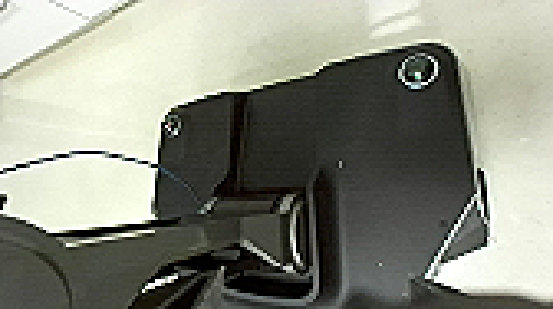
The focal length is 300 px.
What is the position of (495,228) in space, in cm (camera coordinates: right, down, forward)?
(45.0, 15.3, 60.8)

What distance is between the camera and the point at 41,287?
17.0cm

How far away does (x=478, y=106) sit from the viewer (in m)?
0.644

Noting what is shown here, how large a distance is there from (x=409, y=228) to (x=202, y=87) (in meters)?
0.841

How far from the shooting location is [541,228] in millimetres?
577

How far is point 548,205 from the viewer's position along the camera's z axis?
1.892 feet

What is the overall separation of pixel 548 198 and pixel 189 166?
2.408 ft

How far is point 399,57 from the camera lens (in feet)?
1.545

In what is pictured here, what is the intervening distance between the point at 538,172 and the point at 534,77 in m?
0.196

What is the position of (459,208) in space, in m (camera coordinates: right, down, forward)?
(0.249, 0.074, 0.403)

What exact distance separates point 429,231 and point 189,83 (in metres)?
0.925

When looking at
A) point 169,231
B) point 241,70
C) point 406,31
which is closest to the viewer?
point 169,231

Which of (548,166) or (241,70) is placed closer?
(548,166)

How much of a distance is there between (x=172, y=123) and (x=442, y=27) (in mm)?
675

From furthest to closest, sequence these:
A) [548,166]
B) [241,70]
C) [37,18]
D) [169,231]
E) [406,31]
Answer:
1. [37,18]
2. [241,70]
3. [406,31]
4. [548,166]
5. [169,231]

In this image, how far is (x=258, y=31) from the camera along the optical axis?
95.3 cm

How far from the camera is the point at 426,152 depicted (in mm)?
436

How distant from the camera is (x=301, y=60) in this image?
2.864 feet

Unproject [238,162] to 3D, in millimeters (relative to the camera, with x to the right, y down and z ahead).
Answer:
(-79, 18, 632)

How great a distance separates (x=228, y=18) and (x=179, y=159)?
58.3cm

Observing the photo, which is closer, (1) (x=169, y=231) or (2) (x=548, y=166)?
(1) (x=169, y=231)

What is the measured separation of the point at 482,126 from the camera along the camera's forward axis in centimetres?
63.8

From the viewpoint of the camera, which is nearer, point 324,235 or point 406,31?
point 324,235
